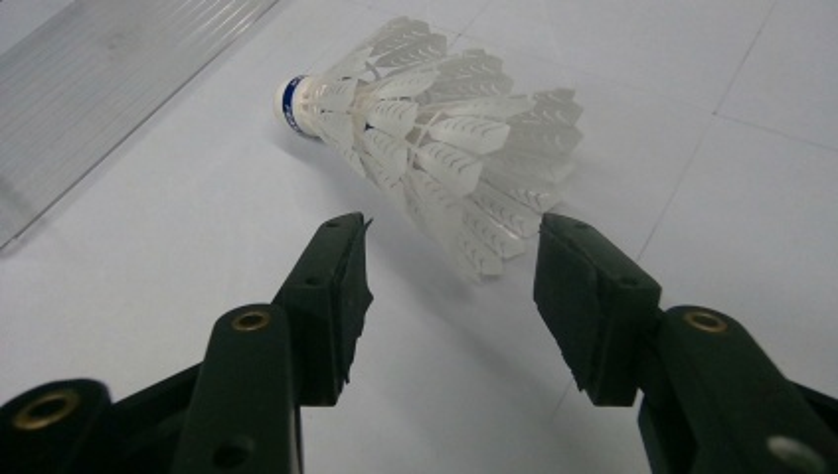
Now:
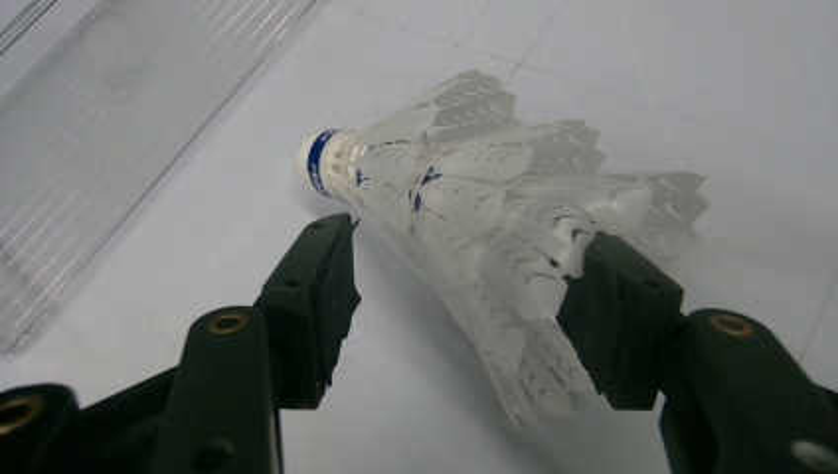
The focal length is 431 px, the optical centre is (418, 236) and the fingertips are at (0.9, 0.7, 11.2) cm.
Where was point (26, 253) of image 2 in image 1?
[18, 176]
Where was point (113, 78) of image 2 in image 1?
[111, 40]
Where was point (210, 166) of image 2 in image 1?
[196, 109]
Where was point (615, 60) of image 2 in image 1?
[534, 32]
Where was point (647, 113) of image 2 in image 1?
[555, 68]
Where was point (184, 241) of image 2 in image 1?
[168, 165]
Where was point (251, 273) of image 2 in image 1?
[227, 187]
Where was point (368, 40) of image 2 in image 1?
[339, 15]
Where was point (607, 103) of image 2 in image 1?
[526, 61]
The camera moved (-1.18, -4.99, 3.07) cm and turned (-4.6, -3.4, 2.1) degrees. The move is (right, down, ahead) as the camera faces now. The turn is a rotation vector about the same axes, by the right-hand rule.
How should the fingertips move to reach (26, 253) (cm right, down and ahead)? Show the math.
Same point in image 1: (18, 176)
Lens distortion: small
With the camera's turn undone = (18, 176) rotated by (4.6, 3.4, -2.1) degrees = (56, 158)
Shift in y = 158 - 253 = -95 px
Pixels from centre = 158 - 236 = -78 px
Depth = (focal length · move down - pixels from centre · move ahead) / shift = (431 · (-4.99) - (-78) · 3.07) / (-95) = (-2150.69 - (-239.46)) / (-95) = -1911.23 / (-95) = 20.1 cm
Right of the camera ≈ -18.5 cm
Down from the camera ≈ 0.8 cm
From the fingertips = (right, down, depth) - fingertips = (-18.5, 0.8, 20.1) - (0.9, 0.7, 11.2) = (-19.4, 0.1, 8.9) cm
Would the fingertips close on that exact spot? no
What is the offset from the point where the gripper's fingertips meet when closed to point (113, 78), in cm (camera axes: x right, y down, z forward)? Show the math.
Same point in image 1: (111, 40)
Lens distortion: small
With the camera's turn undone = (111, 40) rotated by (4.6, 3.4, -2.1) degrees = (130, 17)
Shift in y = 17 - 78 = -61 px
Pixels from centre = 17 - 236 = -219 px
Depth = (focal length · move down - pixels from centre · move ahead) / shift = (431 · (-4.99) - (-219) · 3.07) / (-61) = (-2150.69 - (-672.33)) / (-61) = -1478.36 / (-61) = 24.2 cm
Right of the camera ≈ -17.3 cm
Down from the camera ≈ -9.1 cm
From the fingertips = (right, down, depth) - fingertips = (-17.3, -9.1, 24.2) - (0.9, 0.7, 11.2) = (-18.2, -9.8, 13.0) cm
Would the fingertips close on that exact spot? no
